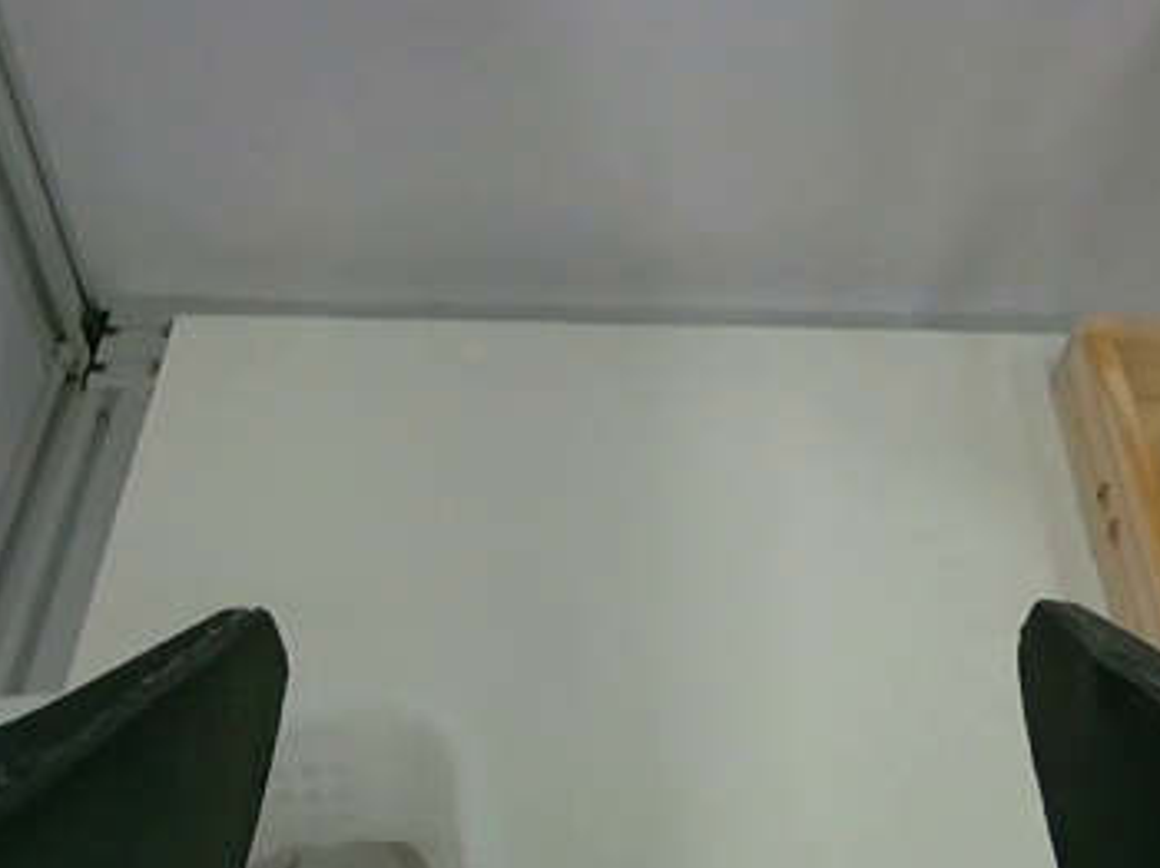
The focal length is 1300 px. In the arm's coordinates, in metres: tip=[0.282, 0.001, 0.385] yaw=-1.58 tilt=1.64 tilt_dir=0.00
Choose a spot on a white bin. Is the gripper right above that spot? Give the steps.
White bin: pixel (439, 770)
Going straight down, the gripper lands: below the image
Gap right in the image ≈ -0.059 m
Gap up in the image ≈ 0.140 m
Image right, in the arm's axes = (cos(yaw), sin(yaw)) = (cos(-1.58), sin(-1.58)) = (-0.009, -1.000)
Image up, in the arm's axes = (-sin(yaw), cos(yaw)) = (1.000, -0.009)
Move = gap right × image right + gap up × image up = -0.059 × (-0.009, -1.000) + 0.140 × (1.000, -0.009) = (0.141, 0.058) m
New position = tip + move = (0.282, 0.001) + (0.141, 0.058) = (0.423, 0.059) m
Length of the move = √(0.141² + 0.058²) = 0.152 m
Lined up (within 0.02 m)? 0.152 ≥ 0.02, so no
